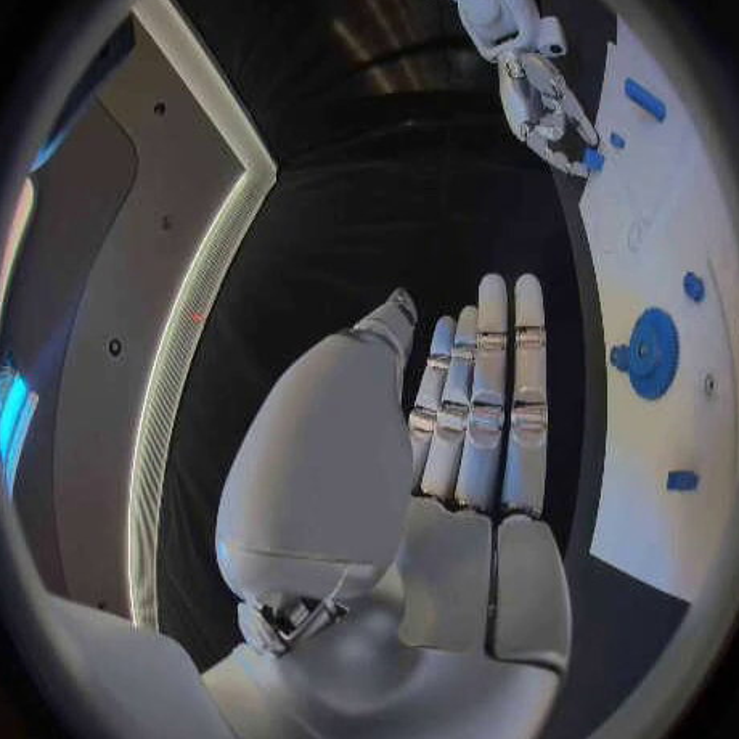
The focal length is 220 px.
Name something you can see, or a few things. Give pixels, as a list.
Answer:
- gear (649, 354)

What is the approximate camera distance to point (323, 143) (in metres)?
1.137

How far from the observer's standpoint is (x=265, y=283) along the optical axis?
0.891 meters

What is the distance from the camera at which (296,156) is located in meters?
1.214

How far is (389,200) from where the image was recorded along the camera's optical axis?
803 millimetres

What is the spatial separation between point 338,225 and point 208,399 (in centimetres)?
83.9

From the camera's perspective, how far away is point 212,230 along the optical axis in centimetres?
99.6

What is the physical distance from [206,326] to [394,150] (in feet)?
4.078

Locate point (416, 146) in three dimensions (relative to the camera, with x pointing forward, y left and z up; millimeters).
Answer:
(858, -233, 899)

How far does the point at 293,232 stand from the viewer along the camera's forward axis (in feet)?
3.098

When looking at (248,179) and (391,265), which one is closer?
(391,265)

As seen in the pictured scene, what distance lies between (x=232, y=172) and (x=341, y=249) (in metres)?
1.065

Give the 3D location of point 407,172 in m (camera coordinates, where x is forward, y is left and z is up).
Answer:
(0.822, -0.167, 0.715)

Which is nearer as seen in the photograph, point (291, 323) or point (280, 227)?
point (291, 323)

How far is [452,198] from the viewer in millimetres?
698

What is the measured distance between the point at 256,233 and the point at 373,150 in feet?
2.502

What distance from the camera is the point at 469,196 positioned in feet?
2.205
